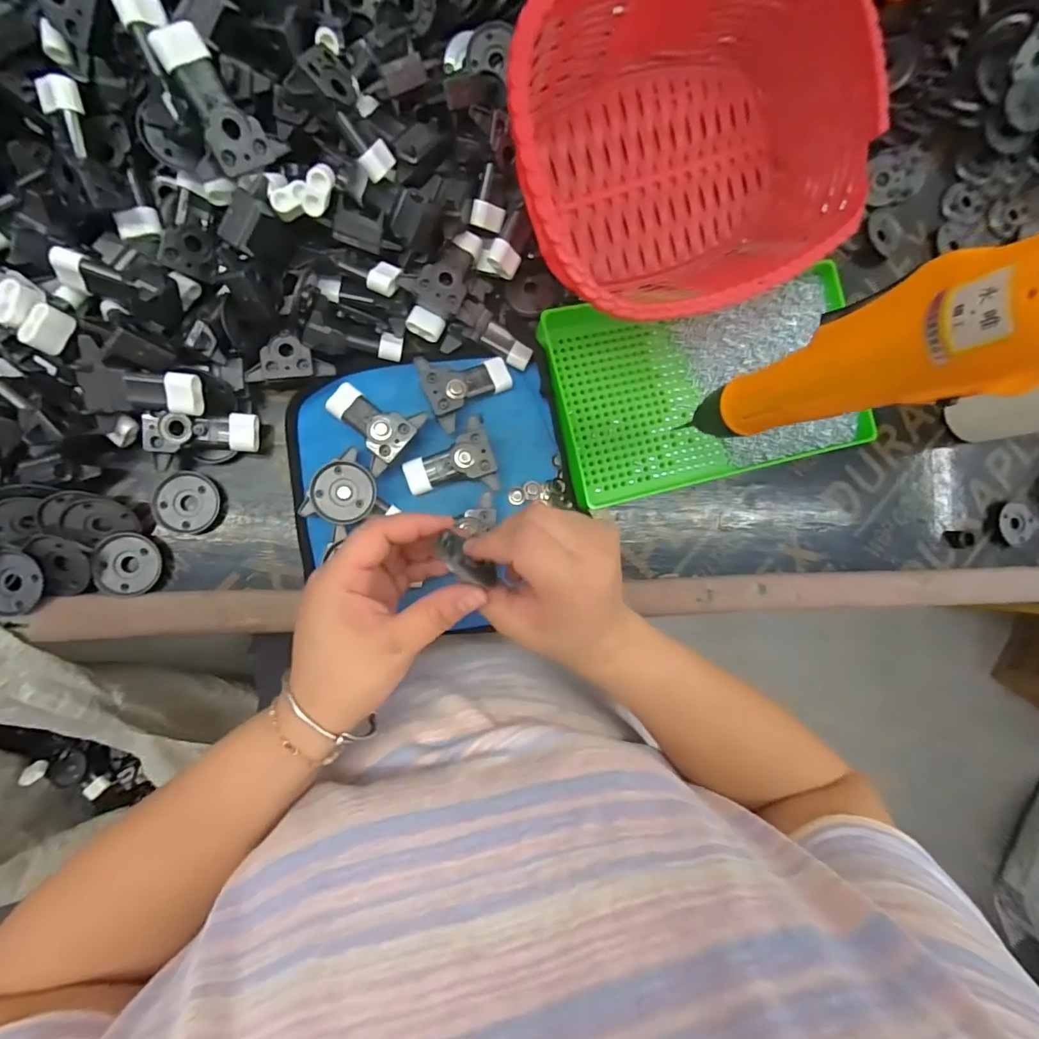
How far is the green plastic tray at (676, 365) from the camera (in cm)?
37.3
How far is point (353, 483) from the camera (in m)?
0.33
